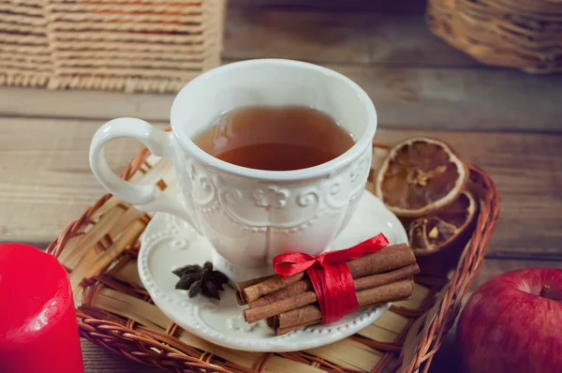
Under 30 cm from the camera, the white saucer at pixel (x=227, y=311)? (yes/no)
=> No
Which sits further from the lens, the cinnamon stick at pixel (x=313, y=297) or the dried orange slice at pixel (x=421, y=177)?
=> The dried orange slice
What's the depth of the bundle of cinnamon sticks at pixel (x=303, y=300) in this frame?
=> 47.4 cm
Range to the white teacup at pixel (x=242, y=191)?
=> 44.8 cm
Tell me: the spot at pixel (x=266, y=77) or the spot at pixel (x=347, y=50), which is nearer the camera?
=> The spot at pixel (x=266, y=77)
Estimate how far the white saucer at pixel (x=227, y=311) lies from the white teacup at pixel (x=242, y=191) in the physical scene.
=> 6.8 cm
How far is the spot at pixel (x=47, y=48) from me, looking through this camera?
=> 67.8 cm
